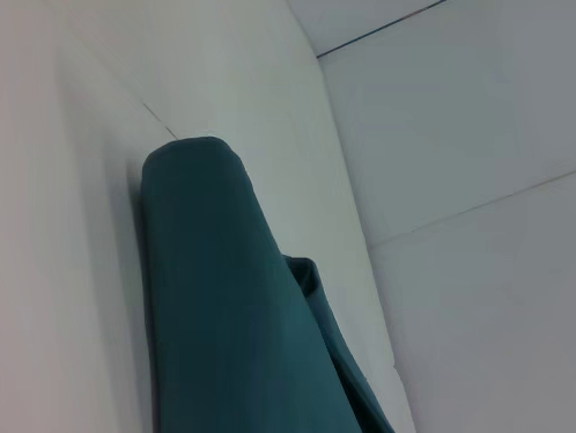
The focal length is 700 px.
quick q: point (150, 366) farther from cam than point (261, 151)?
no
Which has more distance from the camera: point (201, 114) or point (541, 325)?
point (541, 325)
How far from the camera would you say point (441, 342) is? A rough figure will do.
93 centimetres
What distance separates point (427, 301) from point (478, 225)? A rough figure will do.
13 centimetres
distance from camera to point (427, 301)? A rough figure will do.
96 centimetres
